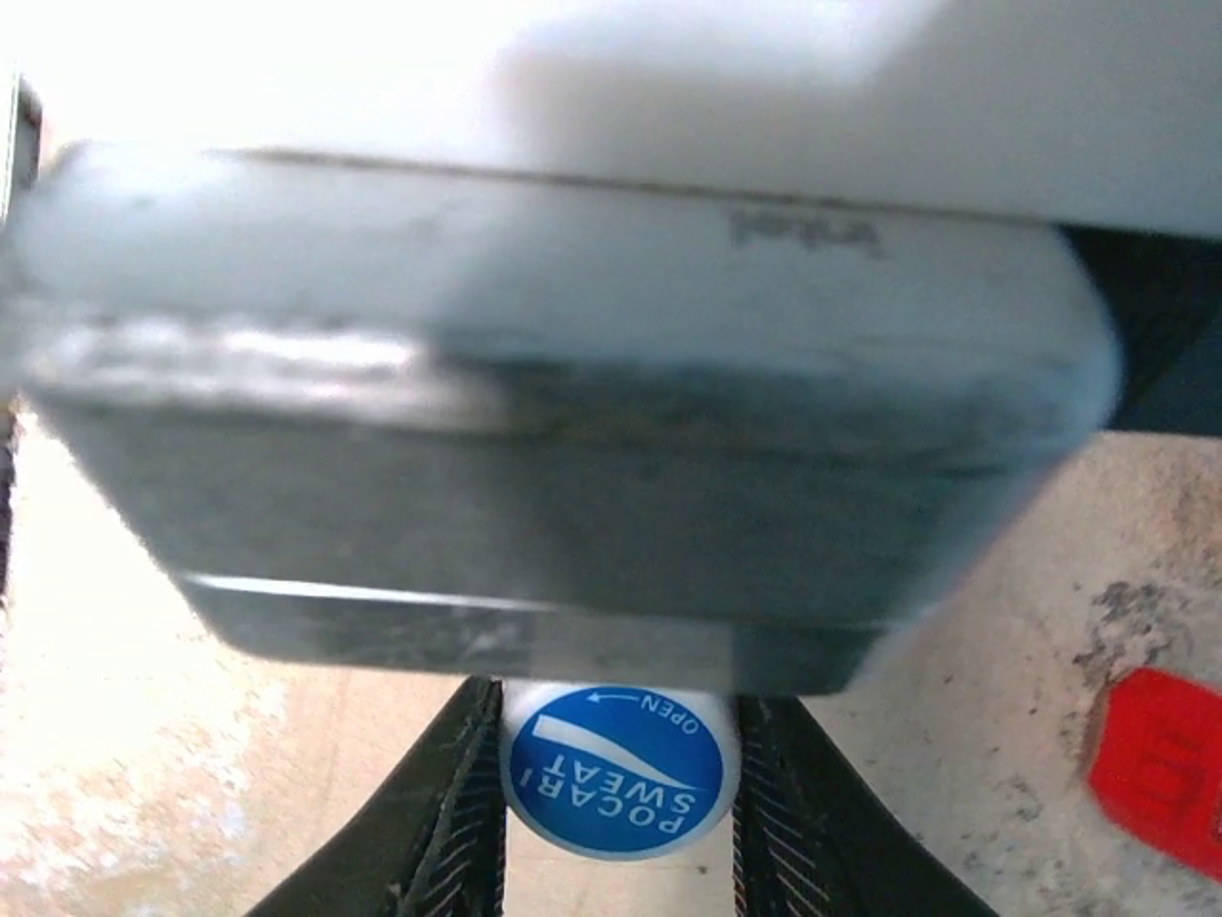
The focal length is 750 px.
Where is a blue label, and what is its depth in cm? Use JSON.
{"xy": [579, 763], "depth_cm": 6.9}
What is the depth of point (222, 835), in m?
0.227
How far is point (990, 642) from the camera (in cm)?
28.3
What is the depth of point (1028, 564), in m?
0.285
